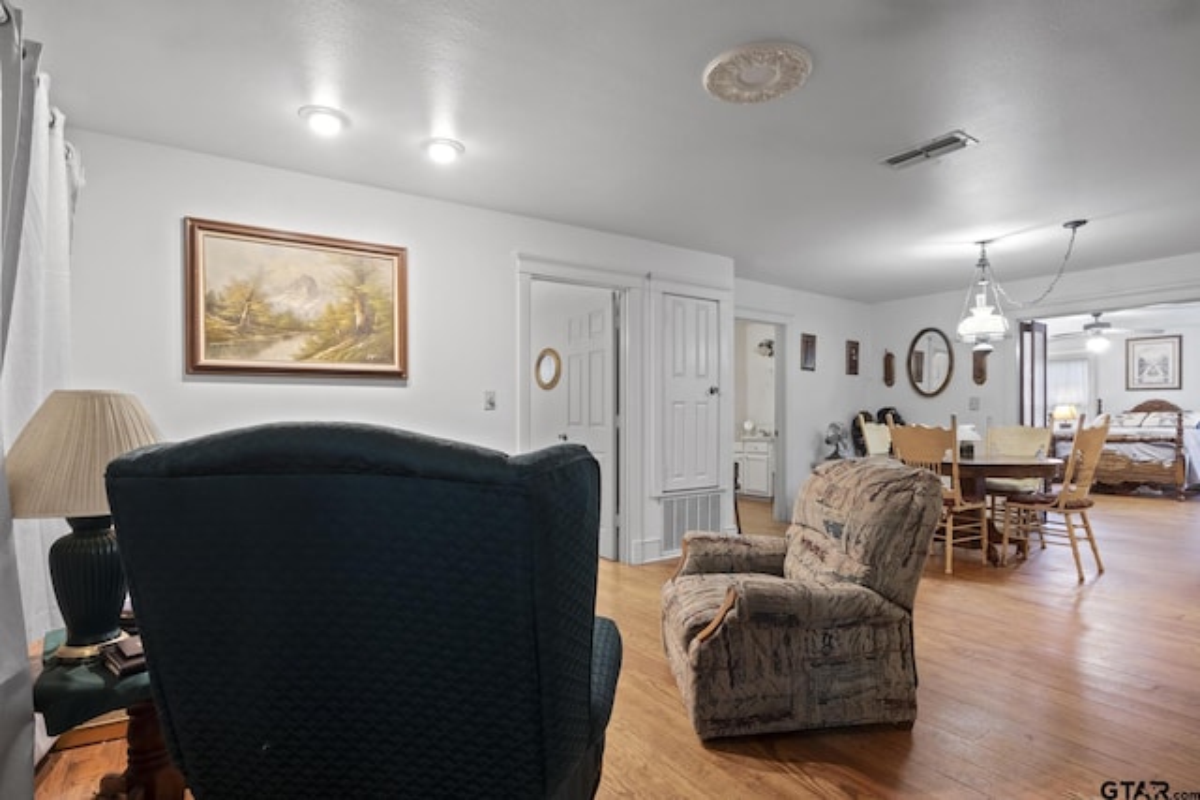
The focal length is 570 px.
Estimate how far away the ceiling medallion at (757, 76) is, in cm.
202.0
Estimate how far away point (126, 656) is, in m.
1.322
